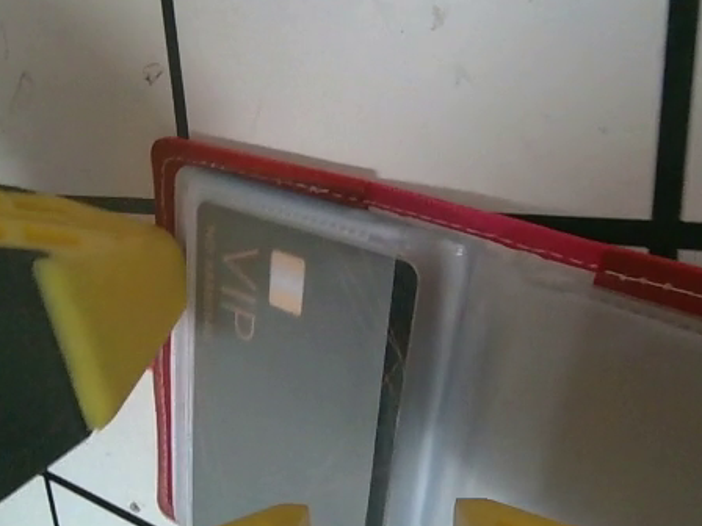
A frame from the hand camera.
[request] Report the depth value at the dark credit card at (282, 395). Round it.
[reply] 13 centimetres.
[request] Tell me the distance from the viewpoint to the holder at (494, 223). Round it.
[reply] 10 centimetres.
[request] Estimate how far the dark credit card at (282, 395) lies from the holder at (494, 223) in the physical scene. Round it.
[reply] 6 centimetres.
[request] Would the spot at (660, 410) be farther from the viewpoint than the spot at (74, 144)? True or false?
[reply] False.
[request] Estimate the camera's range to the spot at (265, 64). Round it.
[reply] 12 centimetres.
